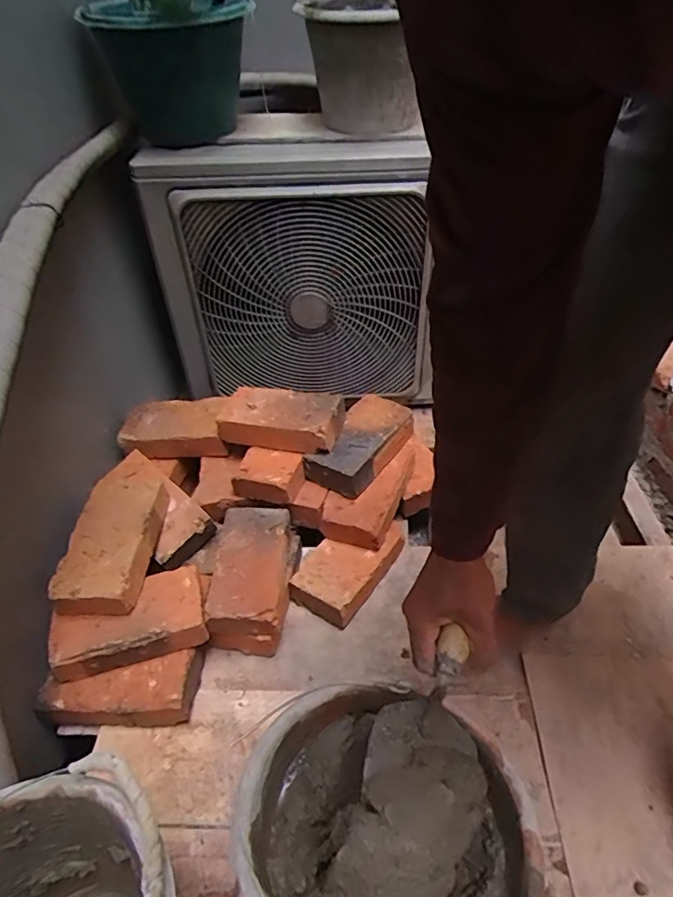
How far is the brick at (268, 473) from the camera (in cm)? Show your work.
Endpoints: (236, 470), (303, 483)
Real span ≈ 10.6 cm
Span in pixels = √((303 - 236)² + (483 - 470)²) = 68 px
Focal length ≈ 540 px
Distance = focal length · real span / span in pixels = 540 · 10.6 / 68 = 84.2 cm
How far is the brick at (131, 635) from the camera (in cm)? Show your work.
Endpoints: (47, 646), (203, 603)
Real span ≈ 21.1 cm
Span in pixels = √((203 - 47)² + (646 - 603)²) = 162 px
Distance = focal length · real span / span in pixels = 540 · 21.1 / 162 = 70.3 cm
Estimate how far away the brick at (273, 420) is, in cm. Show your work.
Endpoints: (217, 415), (342, 427)
Real span ≈ 20.1 cm
Span in pixels = √((342 - 217)² + (427 - 415)²) = 126 px
Distance = focal length · real span / span in pixels = 540 · 20.1 / 126 = 86.1 cm
